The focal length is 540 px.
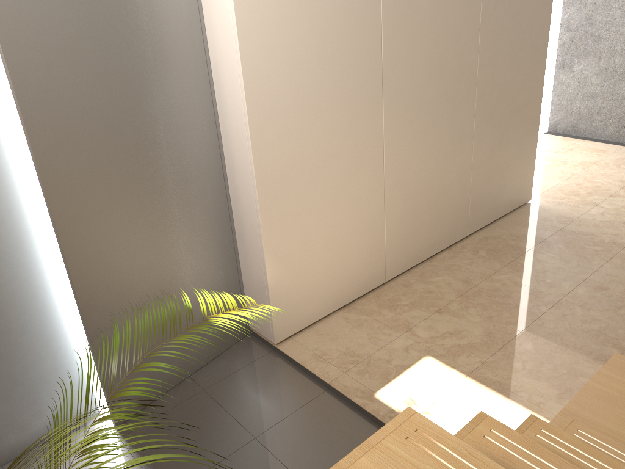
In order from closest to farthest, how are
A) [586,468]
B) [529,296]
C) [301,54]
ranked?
[586,468], [301,54], [529,296]

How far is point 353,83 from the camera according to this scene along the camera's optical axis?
249cm

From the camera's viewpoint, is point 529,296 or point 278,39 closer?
point 278,39

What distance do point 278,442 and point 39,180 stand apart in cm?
131

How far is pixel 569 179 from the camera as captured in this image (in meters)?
4.36

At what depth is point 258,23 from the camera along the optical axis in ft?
6.82

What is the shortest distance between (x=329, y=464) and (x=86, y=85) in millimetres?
1613

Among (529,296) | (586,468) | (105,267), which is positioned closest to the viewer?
(586,468)

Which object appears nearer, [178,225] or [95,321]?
[95,321]

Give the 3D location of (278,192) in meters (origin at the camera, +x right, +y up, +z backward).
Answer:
(-0.15, 0.19, -2.38)

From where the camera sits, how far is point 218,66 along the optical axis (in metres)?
2.21

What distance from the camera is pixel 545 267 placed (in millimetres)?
3143

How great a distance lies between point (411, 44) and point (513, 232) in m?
1.54

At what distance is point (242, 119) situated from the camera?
2.20 metres

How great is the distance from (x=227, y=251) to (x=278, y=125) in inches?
25.9

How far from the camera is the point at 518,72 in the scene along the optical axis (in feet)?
11.2

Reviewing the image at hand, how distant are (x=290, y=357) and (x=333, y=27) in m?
1.50

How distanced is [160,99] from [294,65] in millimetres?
567

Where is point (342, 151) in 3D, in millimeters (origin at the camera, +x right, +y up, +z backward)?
(144, 393, -2575)

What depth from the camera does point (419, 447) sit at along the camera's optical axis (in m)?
0.90

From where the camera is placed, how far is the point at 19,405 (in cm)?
211

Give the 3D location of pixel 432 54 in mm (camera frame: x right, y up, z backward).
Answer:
(622, 932, -2806)

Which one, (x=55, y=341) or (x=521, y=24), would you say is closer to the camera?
(x=55, y=341)
